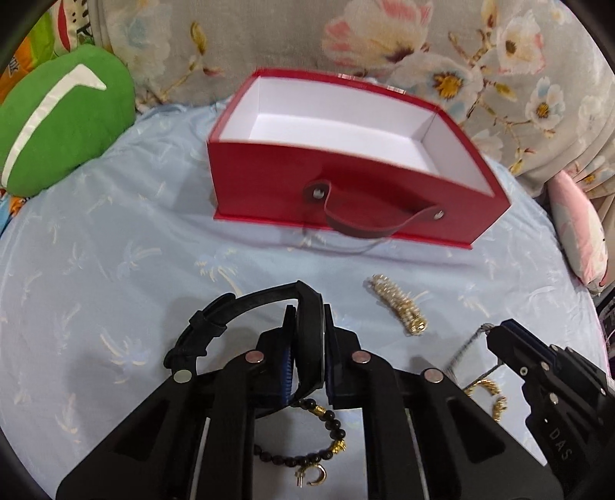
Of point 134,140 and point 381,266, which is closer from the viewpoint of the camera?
point 381,266

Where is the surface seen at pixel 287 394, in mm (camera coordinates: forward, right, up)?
(67, -7, -47)

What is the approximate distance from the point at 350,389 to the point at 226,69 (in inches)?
18.68

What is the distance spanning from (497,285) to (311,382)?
297mm

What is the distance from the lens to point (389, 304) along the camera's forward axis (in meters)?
0.197

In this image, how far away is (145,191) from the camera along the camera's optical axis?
0.230 meters

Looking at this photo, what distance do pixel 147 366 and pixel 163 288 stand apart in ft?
0.220

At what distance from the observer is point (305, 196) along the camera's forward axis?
0.206 meters

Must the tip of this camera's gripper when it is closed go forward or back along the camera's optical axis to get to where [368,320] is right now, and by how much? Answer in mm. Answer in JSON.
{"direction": "forward", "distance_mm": 53}

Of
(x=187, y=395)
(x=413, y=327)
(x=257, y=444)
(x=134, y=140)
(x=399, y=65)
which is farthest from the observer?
(x=399, y=65)

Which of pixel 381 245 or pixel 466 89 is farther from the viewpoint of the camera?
pixel 466 89

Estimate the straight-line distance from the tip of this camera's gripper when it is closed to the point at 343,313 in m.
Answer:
0.064

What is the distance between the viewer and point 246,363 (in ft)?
0.243

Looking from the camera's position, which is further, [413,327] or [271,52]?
[271,52]

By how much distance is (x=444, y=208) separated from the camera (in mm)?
211

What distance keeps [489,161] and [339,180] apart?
47.3cm

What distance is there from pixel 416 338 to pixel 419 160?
0.992 feet

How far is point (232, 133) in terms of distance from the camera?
22.3cm

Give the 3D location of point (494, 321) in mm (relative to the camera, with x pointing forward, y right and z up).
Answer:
(201, 217, -83)

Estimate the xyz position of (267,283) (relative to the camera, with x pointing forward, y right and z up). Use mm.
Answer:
(190, -32, -27)

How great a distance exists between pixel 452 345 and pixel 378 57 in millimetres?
447

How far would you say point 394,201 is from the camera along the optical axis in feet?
0.679

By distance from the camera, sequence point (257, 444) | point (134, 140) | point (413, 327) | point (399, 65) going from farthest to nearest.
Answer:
point (399, 65) > point (134, 140) > point (413, 327) > point (257, 444)

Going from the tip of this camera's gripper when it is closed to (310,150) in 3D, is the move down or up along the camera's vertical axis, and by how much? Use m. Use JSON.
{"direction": "up", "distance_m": 0.108}

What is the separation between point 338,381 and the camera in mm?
69

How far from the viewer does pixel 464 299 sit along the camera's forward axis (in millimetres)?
215

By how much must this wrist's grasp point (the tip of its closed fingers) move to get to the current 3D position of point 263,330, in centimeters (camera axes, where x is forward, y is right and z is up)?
(3.4, -3.2, -2.5)
